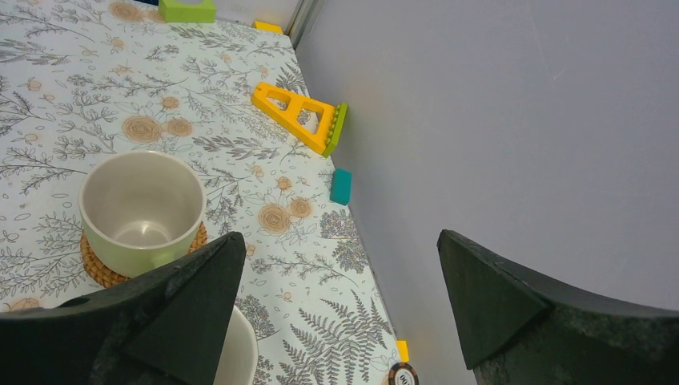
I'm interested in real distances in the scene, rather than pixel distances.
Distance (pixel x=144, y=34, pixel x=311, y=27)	27.5 cm
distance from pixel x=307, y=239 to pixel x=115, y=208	20.7 cm
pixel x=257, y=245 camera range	38.9 cm
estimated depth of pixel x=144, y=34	46.5 cm
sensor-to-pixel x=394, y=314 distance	43.6 cm
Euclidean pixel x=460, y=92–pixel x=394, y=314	27.5 cm
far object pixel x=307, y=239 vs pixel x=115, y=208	pixel x=307, y=239
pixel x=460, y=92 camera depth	37.6 cm
